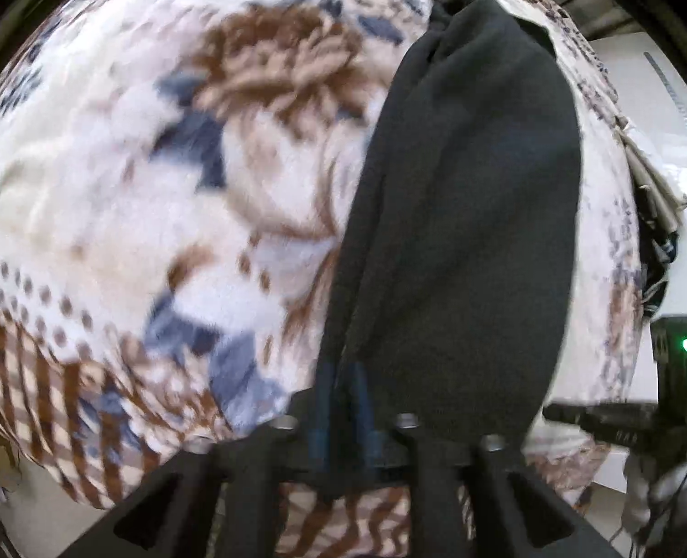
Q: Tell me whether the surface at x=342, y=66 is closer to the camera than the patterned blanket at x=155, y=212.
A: no
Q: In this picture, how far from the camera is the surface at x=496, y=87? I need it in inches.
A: The camera is 8.0 in from the surface at x=496, y=87.
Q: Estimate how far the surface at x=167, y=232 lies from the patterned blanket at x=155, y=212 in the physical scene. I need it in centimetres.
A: Around 1.6 cm, point to point.
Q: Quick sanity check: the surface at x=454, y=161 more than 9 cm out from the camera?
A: yes
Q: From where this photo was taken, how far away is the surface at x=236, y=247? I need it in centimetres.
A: 14.9 cm, roughly.
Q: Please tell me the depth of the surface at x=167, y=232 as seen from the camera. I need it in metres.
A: Somewhere near 0.137 m.
